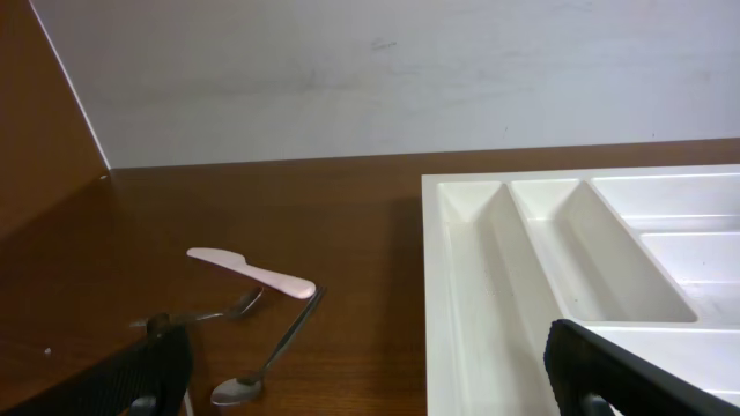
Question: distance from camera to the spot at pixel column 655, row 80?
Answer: roughly 52.8 cm

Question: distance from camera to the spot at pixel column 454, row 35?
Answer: roughly 52.1 cm

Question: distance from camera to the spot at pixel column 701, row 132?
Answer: roughly 56.0 cm

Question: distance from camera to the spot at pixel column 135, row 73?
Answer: roughly 58.5 cm

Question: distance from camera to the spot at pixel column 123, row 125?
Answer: roughly 63.1 cm

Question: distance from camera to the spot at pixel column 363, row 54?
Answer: roughly 54.3 cm

